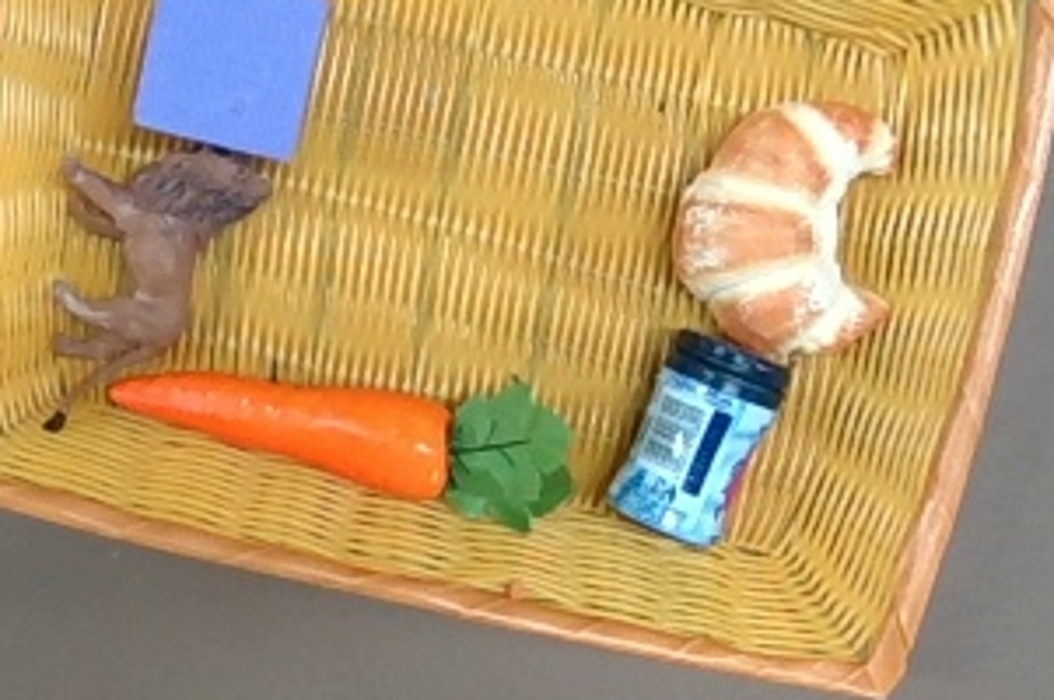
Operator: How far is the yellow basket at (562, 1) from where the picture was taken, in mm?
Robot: Approximately 537 mm.
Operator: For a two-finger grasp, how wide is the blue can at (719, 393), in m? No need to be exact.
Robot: 0.04 m, roughly.
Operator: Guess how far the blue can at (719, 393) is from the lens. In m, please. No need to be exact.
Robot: 0.52 m.
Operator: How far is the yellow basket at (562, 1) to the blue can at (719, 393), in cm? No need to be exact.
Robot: Around 17 cm, point to point.
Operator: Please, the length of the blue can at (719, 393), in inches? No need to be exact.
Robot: 3 in or so.
